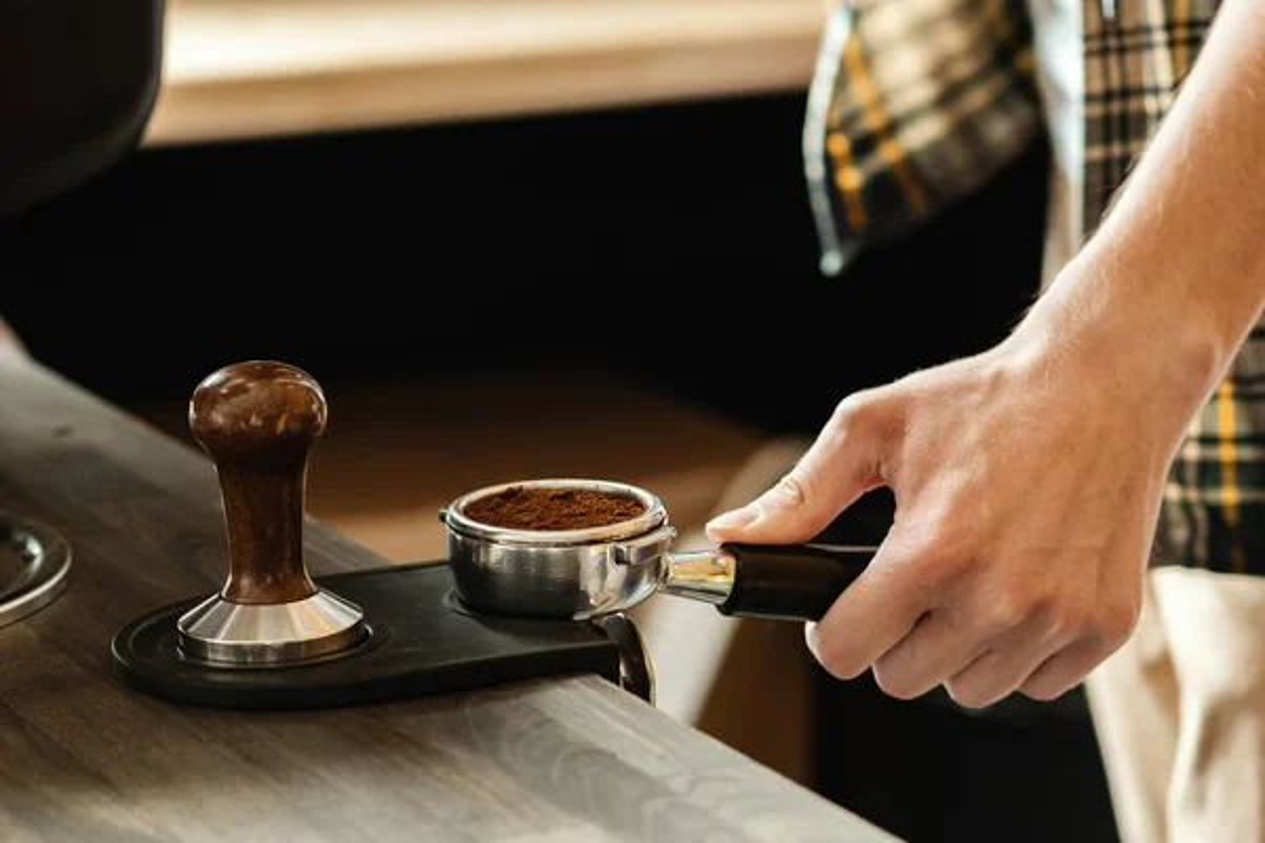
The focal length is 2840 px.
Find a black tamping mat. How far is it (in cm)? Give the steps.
Location: (376, 662)
Endpoints: (114, 662), (608, 637)
Size in the image = sqrt((608 - 114)**2 + (662 - 637)**2) = 495 px
Actual size ~ 15.8 cm
Distance from the camera = focal length * actual size / size in the image = 2840 * 15.8 / 495 = 90.7 cm
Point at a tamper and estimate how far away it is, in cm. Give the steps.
Location: (264, 521)
Endpoints: (256, 361), (273, 664)
Size in the image = sqrt((273 - 256)**2 + (664 - 361)**2) = 303 px
Actual size ~ 9.7 cm
Distance from the camera = focal length * actual size / size in the image = 2840 * 9.7 / 303 = 90.9 cm
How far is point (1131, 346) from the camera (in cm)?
103.0
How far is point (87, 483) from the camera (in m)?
1.145
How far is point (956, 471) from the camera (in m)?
1.011
